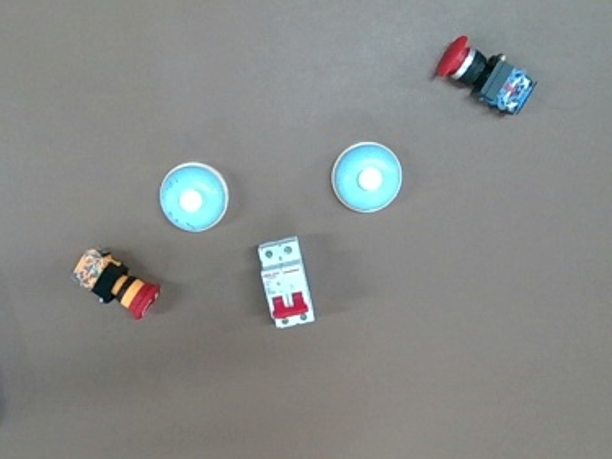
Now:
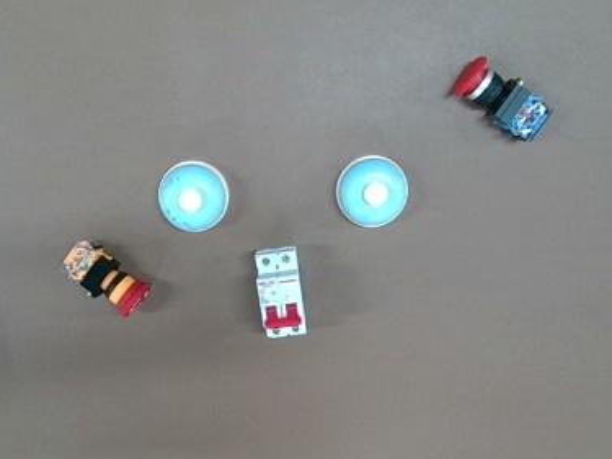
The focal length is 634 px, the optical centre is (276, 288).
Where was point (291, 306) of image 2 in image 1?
[297, 295]
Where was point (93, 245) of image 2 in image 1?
[101, 253]
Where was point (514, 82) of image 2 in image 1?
[497, 58]
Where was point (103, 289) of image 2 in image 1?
[114, 295]
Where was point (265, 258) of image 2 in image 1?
[268, 251]
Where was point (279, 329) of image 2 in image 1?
[288, 318]
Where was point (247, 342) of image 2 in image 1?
[257, 334]
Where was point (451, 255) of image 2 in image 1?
[450, 233]
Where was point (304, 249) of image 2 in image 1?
[305, 238]
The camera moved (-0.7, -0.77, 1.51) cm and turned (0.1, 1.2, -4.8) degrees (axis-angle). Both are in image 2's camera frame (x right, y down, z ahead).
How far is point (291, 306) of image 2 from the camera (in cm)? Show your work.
Same point in image 1: (297, 295)
Lens distortion: small
With the camera's turn undone = (297, 295) rotated by (-0.1, -1.2, 4.8) degrees = (283, 297)
Disparity in y = 297 - 306 = -9 px, too small to triangulate
Depth by eye ≈ 54.0 cm
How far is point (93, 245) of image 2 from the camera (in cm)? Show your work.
Same point in image 1: (101, 253)
Lens distortion: small
With the camera's turn undone = (101, 253) rotated by (-0.1, -1.2, 4.8) degrees = (90, 239)
Disparity in y = 239 - 245 = -6 px, too small to triangulate
Depth by eye ≈ 59.0 cm
